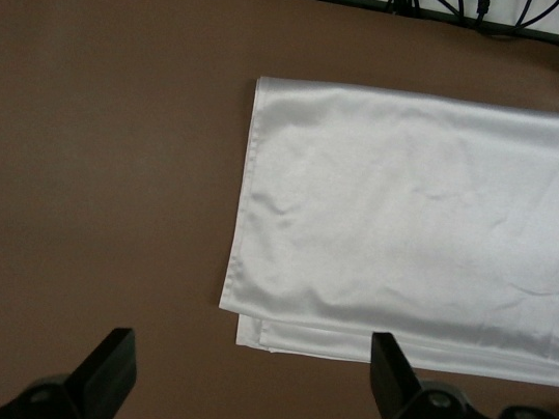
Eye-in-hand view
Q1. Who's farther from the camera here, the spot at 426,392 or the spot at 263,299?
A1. The spot at 263,299 is deeper.

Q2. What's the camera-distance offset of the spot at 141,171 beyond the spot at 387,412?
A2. Depth difference is 41 centimetres.

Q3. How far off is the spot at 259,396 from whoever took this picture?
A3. 54 centimetres or so.

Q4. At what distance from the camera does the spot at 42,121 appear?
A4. Close to 54 centimetres.

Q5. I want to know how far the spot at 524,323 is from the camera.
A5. Approximately 53 centimetres.

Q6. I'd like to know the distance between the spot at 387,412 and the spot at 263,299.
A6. About 41 centimetres.

